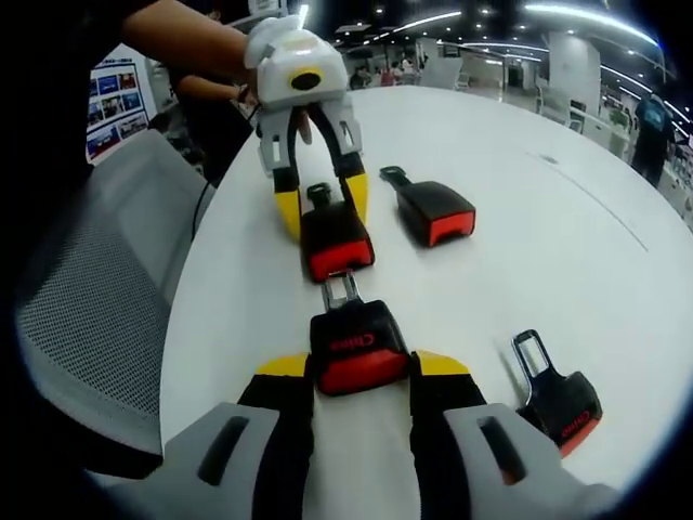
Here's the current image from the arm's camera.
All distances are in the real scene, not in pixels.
Question: Work out how far the point at x=491, y=87 is from the point at x=404, y=78.
Answer: 207.7 cm

Question: the point at x=491, y=87 or the point at x=347, y=119 nearer to camera
Answer: the point at x=347, y=119

Question: what is distance between the point at x=474, y=376 and the point at x=354, y=444
Answer: 7.7 cm

Question: Could you estimate how far the point at x=474, y=376 is from the camera?
Answer: 10.5 cm

Question: Camera-to-point at x=404, y=78 range?
Answer: 358.7 cm

Question: Depth reading at the point at x=287, y=98?
Answer: 14.1 cm

Question: Length of the straight line joining the point at x=484, y=157 and the point at x=347, y=119?
Answer: 23.6 cm

Question: How much distance separates the camera from the point at x=484, y=157?
Answer: 29.0 cm

